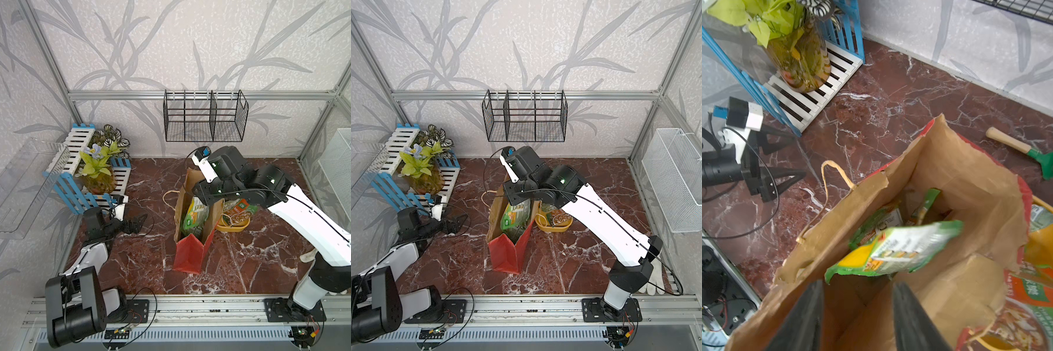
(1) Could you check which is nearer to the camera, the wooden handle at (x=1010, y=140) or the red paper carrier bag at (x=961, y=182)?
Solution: The red paper carrier bag
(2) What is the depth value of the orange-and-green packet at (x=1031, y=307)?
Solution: 33.5 cm
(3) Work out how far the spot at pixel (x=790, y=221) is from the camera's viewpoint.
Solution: 45.9 cm
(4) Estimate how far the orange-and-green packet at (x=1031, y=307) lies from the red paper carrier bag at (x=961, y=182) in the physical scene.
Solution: 23.2 cm
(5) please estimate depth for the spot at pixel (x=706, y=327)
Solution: 36.9 cm
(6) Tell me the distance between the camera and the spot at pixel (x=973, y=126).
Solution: 51.1 cm
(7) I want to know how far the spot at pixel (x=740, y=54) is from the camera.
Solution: 50.6 cm
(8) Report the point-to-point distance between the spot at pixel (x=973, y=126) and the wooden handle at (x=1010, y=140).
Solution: 8.0 cm
